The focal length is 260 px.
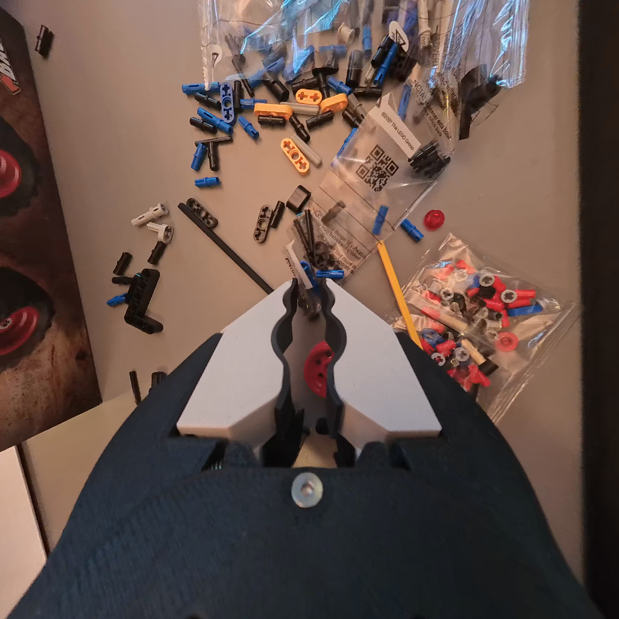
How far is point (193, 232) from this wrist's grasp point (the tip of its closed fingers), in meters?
0.086

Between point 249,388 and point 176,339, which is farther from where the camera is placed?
point 176,339

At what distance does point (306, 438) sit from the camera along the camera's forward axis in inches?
6.77

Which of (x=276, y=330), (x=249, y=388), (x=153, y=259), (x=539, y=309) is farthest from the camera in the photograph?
(x=153, y=259)

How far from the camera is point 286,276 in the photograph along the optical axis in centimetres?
16.6

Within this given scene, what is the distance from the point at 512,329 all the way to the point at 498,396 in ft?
0.133

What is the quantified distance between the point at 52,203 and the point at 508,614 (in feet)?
0.876

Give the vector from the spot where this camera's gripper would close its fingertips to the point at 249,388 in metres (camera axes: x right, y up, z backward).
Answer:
(-0.017, -0.038, 0.078)

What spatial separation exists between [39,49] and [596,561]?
463mm

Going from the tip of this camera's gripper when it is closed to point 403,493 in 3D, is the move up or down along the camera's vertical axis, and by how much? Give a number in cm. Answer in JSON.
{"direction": "down", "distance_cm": 5.0}

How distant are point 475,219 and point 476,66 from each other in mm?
74

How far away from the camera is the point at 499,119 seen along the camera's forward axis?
0.145 meters

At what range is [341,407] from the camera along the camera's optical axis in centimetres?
6.9

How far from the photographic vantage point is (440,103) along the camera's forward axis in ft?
0.462

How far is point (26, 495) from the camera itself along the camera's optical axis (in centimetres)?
19.6

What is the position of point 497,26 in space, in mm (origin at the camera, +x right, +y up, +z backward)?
(97, 145, -133)

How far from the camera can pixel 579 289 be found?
0.146m

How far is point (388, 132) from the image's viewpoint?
0.140 metres

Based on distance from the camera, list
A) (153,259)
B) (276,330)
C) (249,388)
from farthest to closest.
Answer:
(153,259) → (276,330) → (249,388)

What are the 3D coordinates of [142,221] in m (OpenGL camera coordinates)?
(-0.109, 0.057, -0.169)

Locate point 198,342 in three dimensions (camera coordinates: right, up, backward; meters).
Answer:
(-0.075, -0.023, -0.176)

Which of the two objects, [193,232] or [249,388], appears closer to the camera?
[249,388]

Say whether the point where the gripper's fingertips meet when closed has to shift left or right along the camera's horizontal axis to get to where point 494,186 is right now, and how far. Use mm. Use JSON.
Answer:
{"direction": "right", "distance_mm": 105}

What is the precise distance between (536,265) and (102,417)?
30.1cm

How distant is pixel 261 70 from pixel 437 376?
192 millimetres

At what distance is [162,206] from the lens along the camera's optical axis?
169mm

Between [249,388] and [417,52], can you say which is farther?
[417,52]
